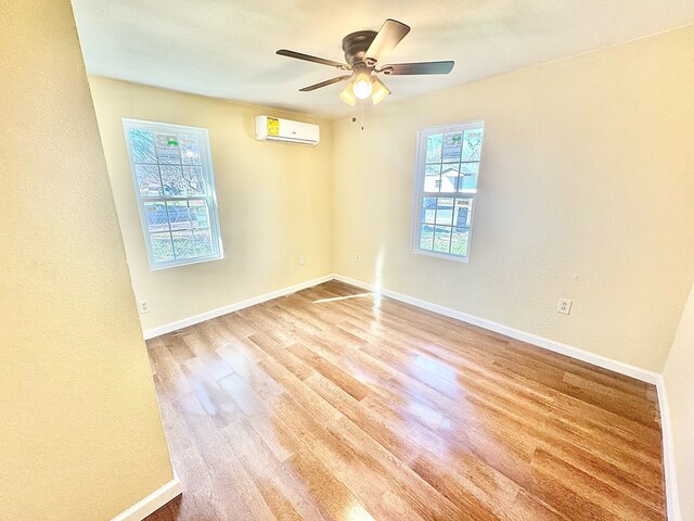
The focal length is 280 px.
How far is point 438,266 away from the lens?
3.06 m

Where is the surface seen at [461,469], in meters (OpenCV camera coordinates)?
(0.58, 1.06, 1.42)

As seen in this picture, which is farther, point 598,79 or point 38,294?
point 598,79

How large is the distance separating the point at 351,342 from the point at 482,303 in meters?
1.36

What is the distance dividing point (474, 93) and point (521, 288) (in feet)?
5.87

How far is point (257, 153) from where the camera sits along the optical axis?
3.16 m

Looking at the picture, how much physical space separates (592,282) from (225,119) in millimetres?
3612

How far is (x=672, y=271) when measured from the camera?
1.84 metres

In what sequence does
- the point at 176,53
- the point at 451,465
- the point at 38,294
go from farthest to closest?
the point at 176,53
the point at 451,465
the point at 38,294

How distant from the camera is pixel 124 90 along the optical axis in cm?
228

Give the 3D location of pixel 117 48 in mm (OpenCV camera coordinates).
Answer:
(-1428, -1320, 1733)

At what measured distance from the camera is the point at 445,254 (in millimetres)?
3002

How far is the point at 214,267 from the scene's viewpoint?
3.06 meters

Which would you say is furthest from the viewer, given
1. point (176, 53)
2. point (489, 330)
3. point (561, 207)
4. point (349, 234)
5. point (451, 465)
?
point (349, 234)

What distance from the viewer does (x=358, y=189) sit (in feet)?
12.0

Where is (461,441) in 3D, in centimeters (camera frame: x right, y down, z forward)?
(65, 102, 158)

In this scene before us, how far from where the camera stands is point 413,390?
6.51 ft

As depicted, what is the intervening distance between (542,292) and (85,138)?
2.99 metres

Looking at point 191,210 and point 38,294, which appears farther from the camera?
point 191,210

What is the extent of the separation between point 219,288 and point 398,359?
2.10m

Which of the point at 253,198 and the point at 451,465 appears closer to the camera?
the point at 451,465

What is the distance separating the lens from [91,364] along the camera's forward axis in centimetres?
100

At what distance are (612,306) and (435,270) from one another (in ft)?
4.73
